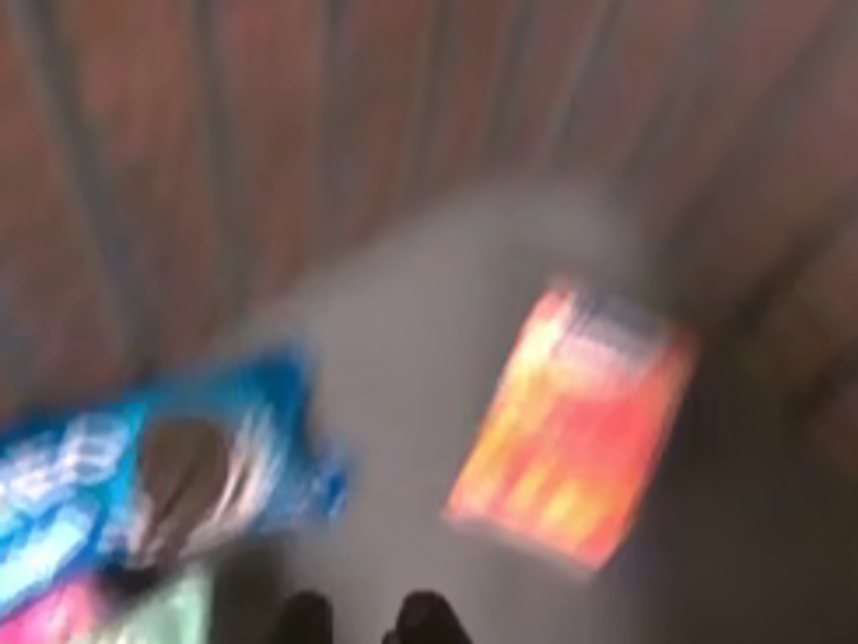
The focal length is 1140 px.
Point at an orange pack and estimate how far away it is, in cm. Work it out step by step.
Position in the image: (551, 481)
Opposite edges: (494, 392), (655, 459)
Size in the image = √((655 - 494)² + (459 - 392)²) = 174 px
Physical size ≈ 5.7 cm
Depth = focal length × physical size / size in the image = 1140 × 5.7 / 174 = 37.3 cm
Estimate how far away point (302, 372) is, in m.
0.388
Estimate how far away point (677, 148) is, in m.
0.378
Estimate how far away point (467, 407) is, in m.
0.390
